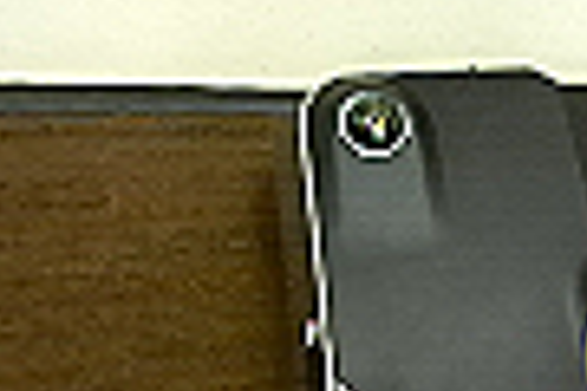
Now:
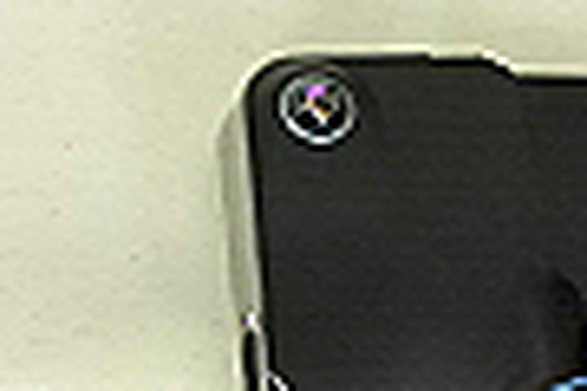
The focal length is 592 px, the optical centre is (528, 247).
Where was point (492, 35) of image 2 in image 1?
[529, 44]
